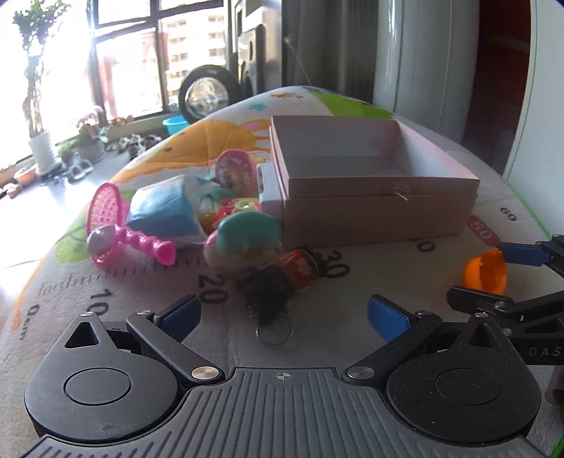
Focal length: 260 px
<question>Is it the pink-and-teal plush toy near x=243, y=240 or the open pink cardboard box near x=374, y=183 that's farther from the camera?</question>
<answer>open pink cardboard box</answer>
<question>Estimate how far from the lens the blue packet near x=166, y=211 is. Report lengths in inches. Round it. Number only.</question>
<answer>8</answer>
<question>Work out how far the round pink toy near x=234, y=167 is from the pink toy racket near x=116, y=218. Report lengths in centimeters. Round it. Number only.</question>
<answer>14</answer>
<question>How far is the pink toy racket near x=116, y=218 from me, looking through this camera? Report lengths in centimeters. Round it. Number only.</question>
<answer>19</answer>
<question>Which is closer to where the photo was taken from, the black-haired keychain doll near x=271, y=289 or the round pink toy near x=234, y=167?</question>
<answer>black-haired keychain doll</answer>
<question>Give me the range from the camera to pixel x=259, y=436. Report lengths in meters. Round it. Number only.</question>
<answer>0.04</answer>
